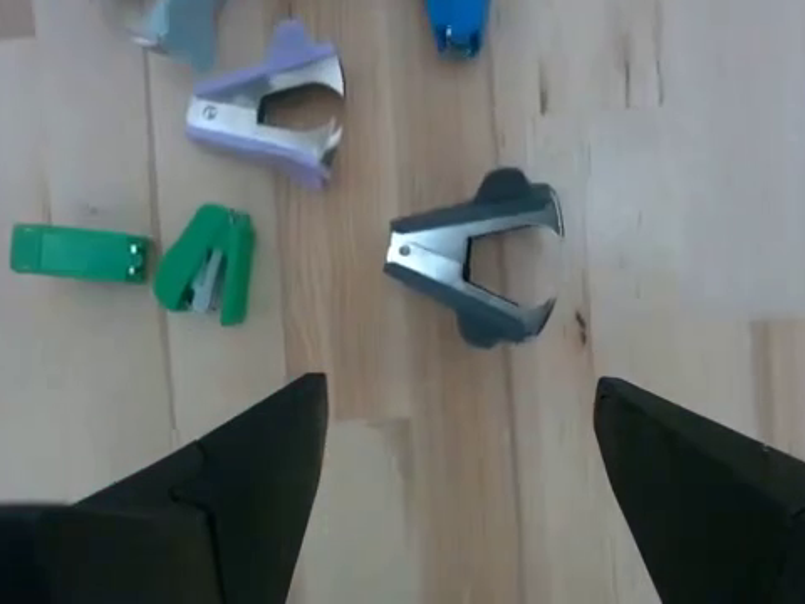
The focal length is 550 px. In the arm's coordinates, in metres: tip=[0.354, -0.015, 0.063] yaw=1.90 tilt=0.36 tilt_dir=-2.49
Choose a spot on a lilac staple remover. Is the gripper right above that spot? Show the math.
Lilac staple remover: at (301, 64)
Spot straight below the gripper: (471, 357)
Error right in the image ≈ -0.055 m
Error up in the image ≈ 0.094 m
Image right, in the arm's axes = (cos(yaw), sin(yaw)) = (cos(1.90), sin(1.90)) = (-0.323, 0.946)
Image up, in the arm's axes = (-sin(yaw), cos(yaw)) = (-0.946, -0.323)
Move = error right · image right + error up · image up = -0.055 · (-0.323, 0.946) + 0.094 · (-0.946, -0.323) = (-0.071, -0.082) m
Target = tip + move = (0.354, -0.015) + (-0.071, -0.082) = (0.283, -0.097) m
Length of the move = √((-0.071)² + (-0.082)²) = 0.108 m
Lined up (within 0.02 m)? 0.108 ≥ 0.02, so no
